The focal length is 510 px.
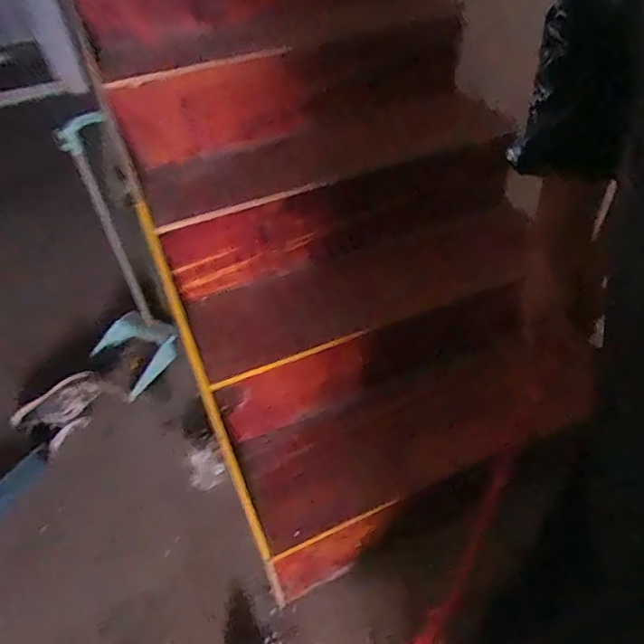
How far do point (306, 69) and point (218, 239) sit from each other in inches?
16.18

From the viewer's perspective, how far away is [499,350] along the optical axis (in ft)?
3.664

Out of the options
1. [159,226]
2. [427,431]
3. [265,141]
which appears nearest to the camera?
[159,226]

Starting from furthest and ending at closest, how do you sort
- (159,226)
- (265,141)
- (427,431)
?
(265,141) > (427,431) > (159,226)

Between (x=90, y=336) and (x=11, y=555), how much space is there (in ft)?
2.296

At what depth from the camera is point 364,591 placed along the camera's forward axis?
3.522ft

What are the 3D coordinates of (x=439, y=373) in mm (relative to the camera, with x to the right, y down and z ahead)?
(259, 113, 1125)

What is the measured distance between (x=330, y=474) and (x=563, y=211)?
77.9cm

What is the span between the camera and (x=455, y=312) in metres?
1.099

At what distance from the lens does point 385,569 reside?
108.6 cm

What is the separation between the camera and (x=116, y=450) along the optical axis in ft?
4.814

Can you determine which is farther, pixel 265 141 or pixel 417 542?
pixel 265 141

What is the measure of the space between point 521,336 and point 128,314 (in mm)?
1203

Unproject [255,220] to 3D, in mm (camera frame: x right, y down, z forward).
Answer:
(-142, -218, 1089)

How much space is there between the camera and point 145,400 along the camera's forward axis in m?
1.559

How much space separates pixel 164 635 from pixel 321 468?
51.5cm

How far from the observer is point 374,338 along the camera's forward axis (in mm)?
1088

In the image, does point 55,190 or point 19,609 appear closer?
point 19,609

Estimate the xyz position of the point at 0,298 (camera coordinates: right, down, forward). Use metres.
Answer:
(-0.911, -0.065, 1.440)

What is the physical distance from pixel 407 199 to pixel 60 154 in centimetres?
83.2

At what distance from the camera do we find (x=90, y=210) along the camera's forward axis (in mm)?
1391

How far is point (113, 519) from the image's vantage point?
4.302ft

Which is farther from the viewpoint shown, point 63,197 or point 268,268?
point 63,197
